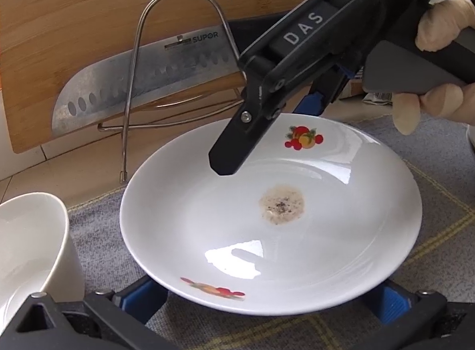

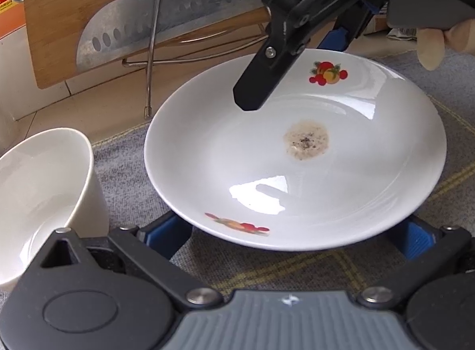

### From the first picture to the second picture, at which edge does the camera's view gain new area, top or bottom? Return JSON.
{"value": "bottom"}

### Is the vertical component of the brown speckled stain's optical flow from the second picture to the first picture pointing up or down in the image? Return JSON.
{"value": "down"}

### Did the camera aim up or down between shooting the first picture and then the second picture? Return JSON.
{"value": "down"}

